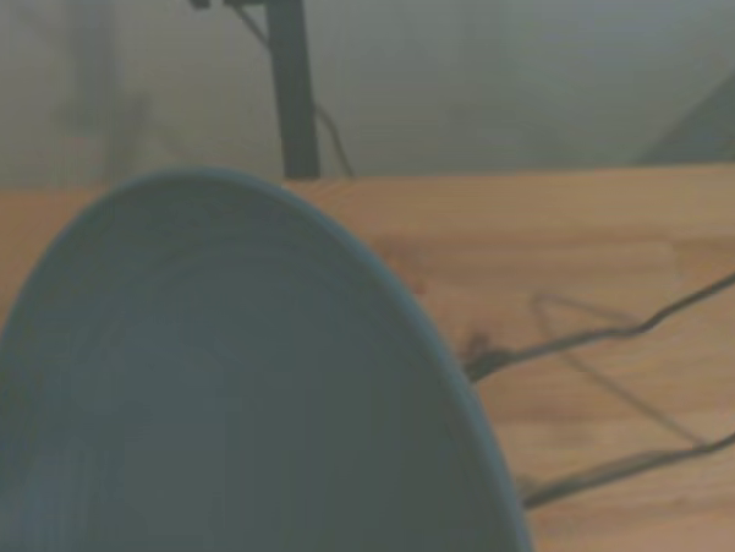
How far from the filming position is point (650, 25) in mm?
807

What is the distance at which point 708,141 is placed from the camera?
3.352ft

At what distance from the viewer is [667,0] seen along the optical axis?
772mm

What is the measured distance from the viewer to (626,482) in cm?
39.6

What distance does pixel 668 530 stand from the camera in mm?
387

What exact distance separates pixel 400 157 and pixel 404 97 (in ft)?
0.41

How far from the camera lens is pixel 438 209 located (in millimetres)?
468

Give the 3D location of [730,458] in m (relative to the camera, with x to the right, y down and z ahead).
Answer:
(0.192, 0.097, 0.404)

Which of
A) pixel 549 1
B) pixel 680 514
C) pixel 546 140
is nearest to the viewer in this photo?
pixel 680 514

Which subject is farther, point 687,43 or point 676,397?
point 687,43

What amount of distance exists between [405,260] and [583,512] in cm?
17.0

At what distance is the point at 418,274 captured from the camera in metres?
0.45

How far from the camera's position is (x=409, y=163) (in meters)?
1.03

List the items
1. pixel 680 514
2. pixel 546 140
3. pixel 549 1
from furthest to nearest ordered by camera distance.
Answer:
pixel 546 140, pixel 549 1, pixel 680 514

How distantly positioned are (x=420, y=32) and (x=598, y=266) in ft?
1.44

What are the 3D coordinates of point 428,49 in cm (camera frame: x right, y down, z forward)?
(6.7, -24.8, 82.7)

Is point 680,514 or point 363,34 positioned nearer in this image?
point 680,514

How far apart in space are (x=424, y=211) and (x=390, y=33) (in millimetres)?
399

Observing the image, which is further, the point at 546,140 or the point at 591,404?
the point at 546,140

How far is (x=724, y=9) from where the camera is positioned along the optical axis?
2.580 ft

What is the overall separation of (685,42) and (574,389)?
22.64 inches

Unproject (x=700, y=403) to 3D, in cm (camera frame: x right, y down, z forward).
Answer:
(18.1, 6.9, 41.5)

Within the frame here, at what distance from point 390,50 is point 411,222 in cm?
42.1
